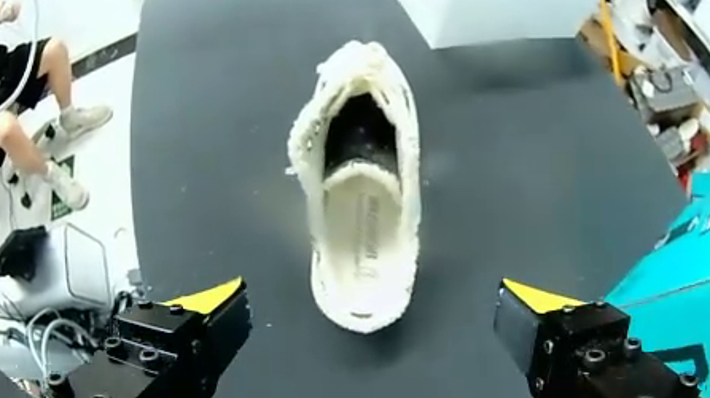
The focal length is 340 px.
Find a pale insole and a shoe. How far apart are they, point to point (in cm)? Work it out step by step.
Pale insole: at (360, 230), depth ≈ 24.7 cm
Shoe: at (360, 188), depth ≈ 23.5 cm
Gap in the image plane ≈ 3.2 cm
Depth gap = 24.7 - 23.5 = 1.2 cm
Distance = √(gap in the image plane² + depth gap²) = √(3.2² + 1.2²) = 3.4 cm
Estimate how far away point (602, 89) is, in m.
0.419
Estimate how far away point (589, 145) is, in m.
0.362
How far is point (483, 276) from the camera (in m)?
0.276
